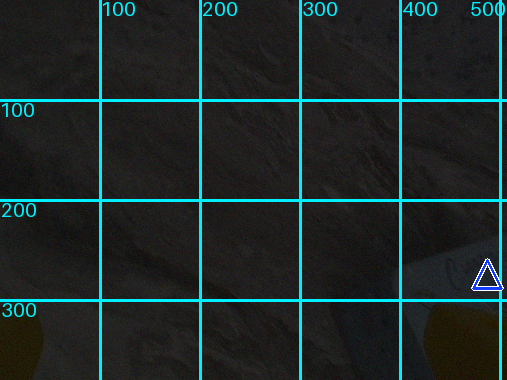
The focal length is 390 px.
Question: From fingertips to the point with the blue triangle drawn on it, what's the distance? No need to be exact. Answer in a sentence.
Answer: The Euclidean distance from the gripper fingertips to the point with the blue triangle drawn on it is 26 cm.

